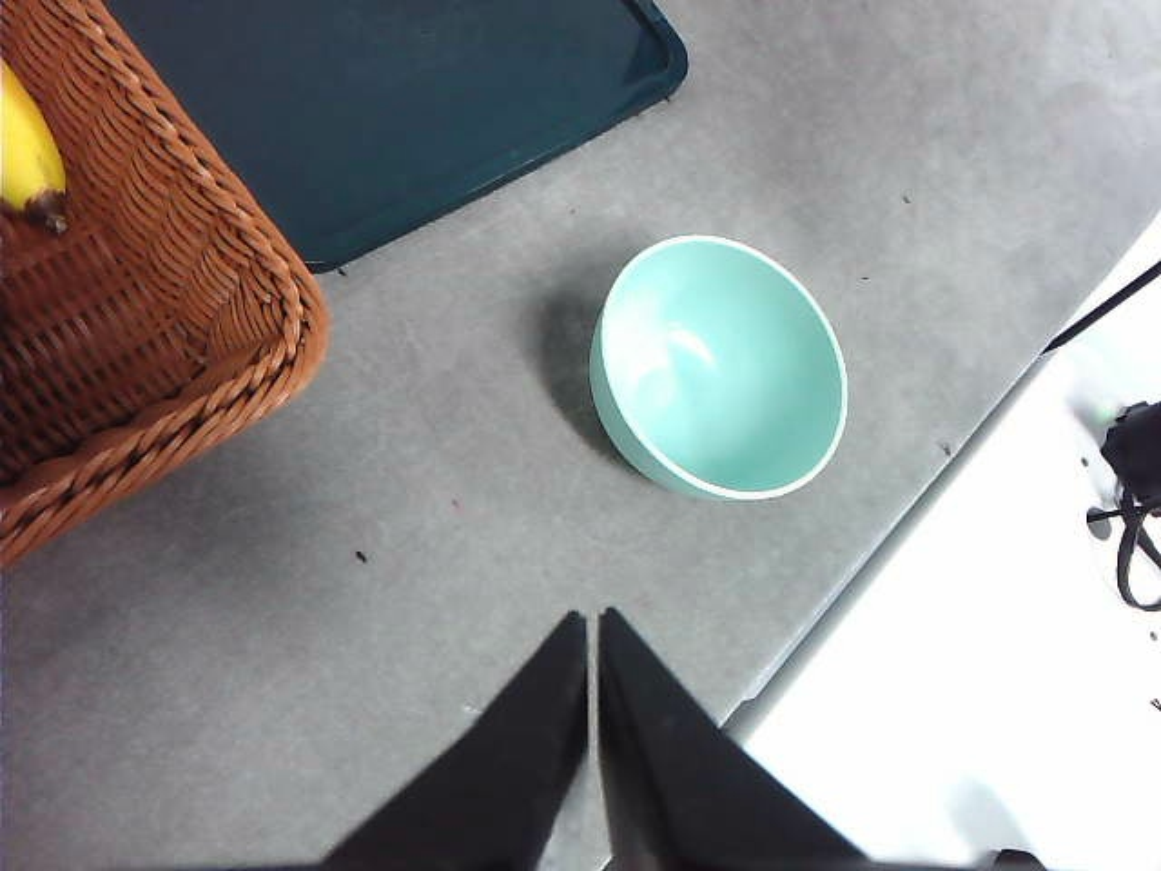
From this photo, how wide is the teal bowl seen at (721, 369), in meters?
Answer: 0.119 m
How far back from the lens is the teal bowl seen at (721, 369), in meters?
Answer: 0.408 m
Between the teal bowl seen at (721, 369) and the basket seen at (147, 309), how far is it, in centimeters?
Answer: 25.0 cm
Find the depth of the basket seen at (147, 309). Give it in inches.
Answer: 12.2 in
